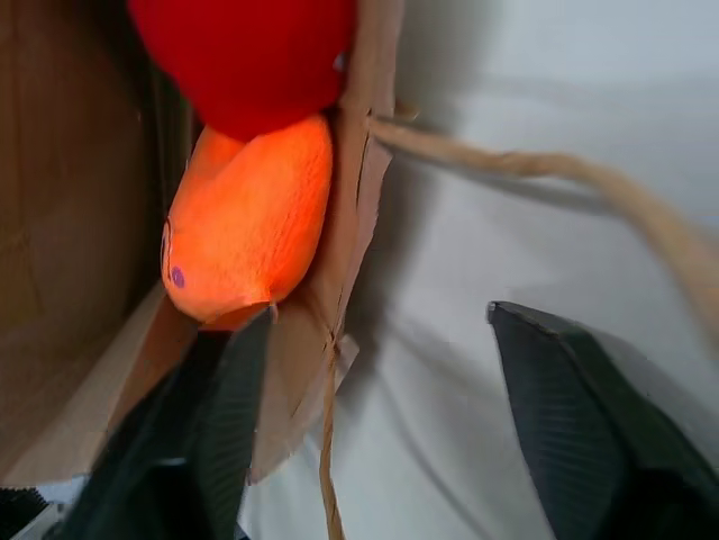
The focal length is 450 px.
Estimate the true distance between the spot at column 418, row 439 and the spot at column 415, row 458.
The distance is about 0.3 inches.

Estimate the true distance between the spot at column 263, row 153 and the spot at column 583, row 367.
The distance is about 4.1 inches.

Estimate the true distance between the spot at column 396, row 440 and the spot at column 315, row 222.
The distance is about 3.6 inches.

Give me the range from the camera to the spot at column 315, row 222.
The depth is 5.5 inches.

Compare the depth of the spot at column 263, row 153 and the spot at column 415, row 458; which is closer to the camera?
the spot at column 263, row 153

Let me know the depth of the spot at column 396, row 440.
Its depth is about 6.7 inches.

camera to the spot at column 517, row 24 distance pls
I'd say 4.1 inches.

How far is the spot at column 583, row 367 from where the picture was taken?
The depth is 2.7 inches.

